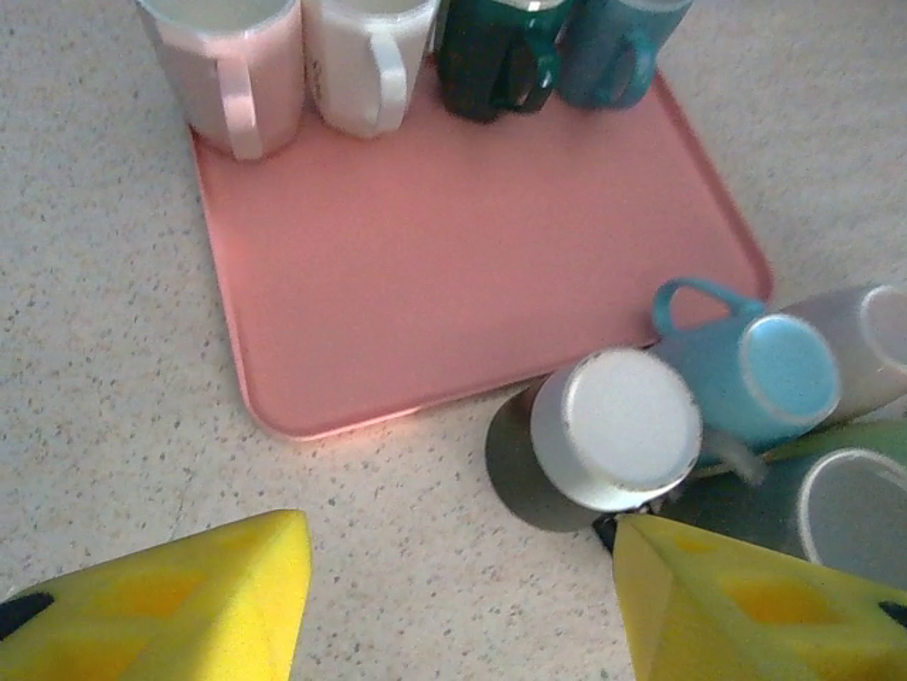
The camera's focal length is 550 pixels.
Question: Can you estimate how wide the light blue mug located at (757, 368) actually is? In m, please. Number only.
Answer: 0.064

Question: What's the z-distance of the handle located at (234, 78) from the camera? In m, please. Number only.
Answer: 0.273

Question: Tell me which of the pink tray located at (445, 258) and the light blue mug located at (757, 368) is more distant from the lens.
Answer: pink tray

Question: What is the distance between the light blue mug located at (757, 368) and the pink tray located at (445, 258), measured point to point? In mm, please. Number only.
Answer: 198

